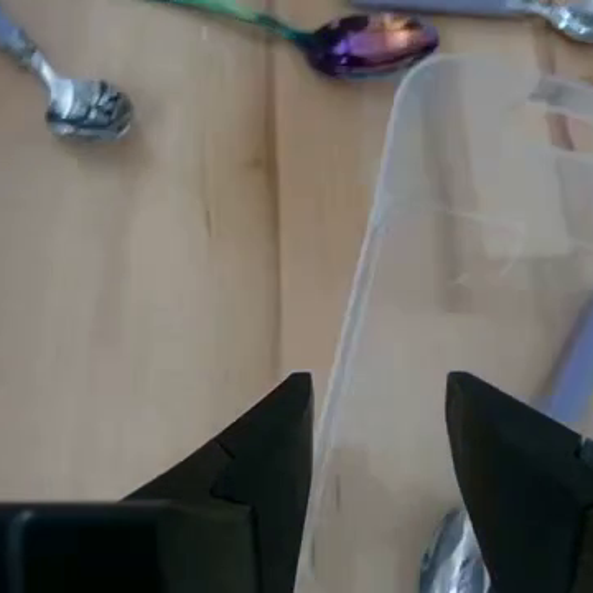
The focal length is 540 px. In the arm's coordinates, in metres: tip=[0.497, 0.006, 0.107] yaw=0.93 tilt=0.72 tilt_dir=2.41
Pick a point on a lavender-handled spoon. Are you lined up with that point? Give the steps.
Lavender-handled spoon: pixel (588, 348)
Going straight down, the gripper lands at: (342, 442)
Offset right in the picture ≈ 0.105 m
Offset up in the picture ≈ 0.040 m
Picture right, in the arm's axes = (cos(yaw), sin(yaw)) = (cos(0.93), sin(0.93)) = (0.598, 0.802)
Picture up, in the arm's axes = (-sin(yaw), cos(yaw)) = (-0.802, 0.598)
Move = offset right × picture right + offset up × picture up = 0.105 × (0.598, 0.802) + 0.040 × (-0.802, 0.598) = (0.031, 0.108) m
Goal = tip + move = (0.497, 0.006) + (0.031, 0.108) = (0.528, 0.114) m
Distance to move = √(0.031² + 0.108²) = 0.112 m
Lined up (within 0.02 m)? 0.112 ≥ 0.02, so no
